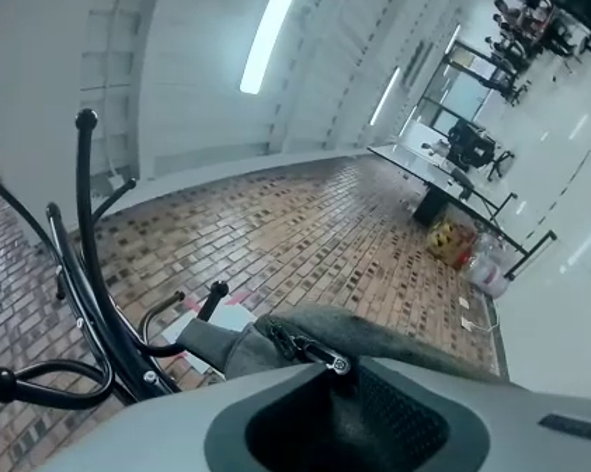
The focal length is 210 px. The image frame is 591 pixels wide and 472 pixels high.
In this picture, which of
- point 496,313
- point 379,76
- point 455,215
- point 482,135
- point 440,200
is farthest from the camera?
point 379,76

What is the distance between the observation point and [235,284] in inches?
36.34

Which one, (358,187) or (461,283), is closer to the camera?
(461,283)

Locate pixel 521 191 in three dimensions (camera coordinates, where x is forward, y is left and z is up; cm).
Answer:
(162.2, -257.8, 60.9)

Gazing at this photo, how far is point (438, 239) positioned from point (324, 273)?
116.3cm

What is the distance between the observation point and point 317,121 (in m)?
2.81

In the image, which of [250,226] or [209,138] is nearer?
[250,226]

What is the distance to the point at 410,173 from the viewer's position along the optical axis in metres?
1.49

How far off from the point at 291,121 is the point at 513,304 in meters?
2.70

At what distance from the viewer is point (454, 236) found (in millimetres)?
1480

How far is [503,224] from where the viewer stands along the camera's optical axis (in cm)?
174.6

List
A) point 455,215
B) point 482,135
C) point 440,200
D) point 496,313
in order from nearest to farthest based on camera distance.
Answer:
1. point 496,313
2. point 455,215
3. point 440,200
4. point 482,135

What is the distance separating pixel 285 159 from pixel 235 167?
0.68m

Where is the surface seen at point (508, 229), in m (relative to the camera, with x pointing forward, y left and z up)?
(1.587, -2.256, 0.128)

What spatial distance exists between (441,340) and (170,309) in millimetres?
1337

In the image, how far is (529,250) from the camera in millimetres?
1065

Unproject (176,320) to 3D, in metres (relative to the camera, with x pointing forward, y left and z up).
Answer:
(0.723, 0.449, -0.299)

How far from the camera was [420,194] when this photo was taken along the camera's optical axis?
3.01m

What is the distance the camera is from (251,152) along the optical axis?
7.436ft

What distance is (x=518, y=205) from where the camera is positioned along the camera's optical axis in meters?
1.58

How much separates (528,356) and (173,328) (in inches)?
73.52

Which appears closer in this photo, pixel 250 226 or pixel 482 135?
pixel 250 226

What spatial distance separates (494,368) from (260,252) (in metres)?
1.58
